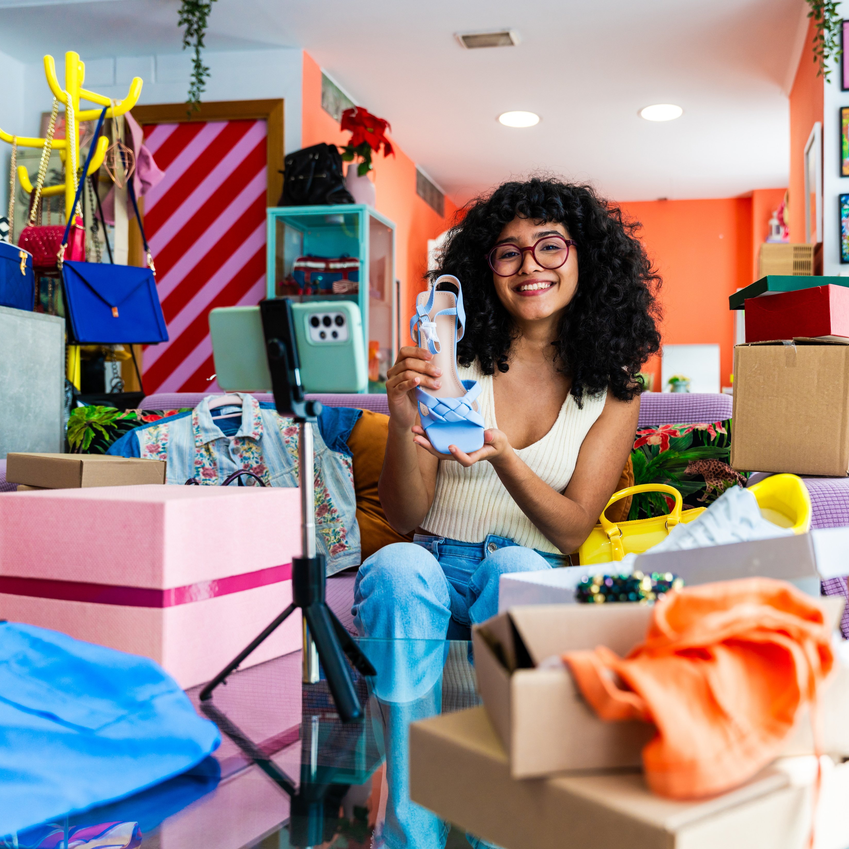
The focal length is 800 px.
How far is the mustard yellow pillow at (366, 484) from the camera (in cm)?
190.3
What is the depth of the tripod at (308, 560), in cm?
68.9
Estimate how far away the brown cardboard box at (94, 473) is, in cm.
144.8
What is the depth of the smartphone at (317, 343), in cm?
66.5
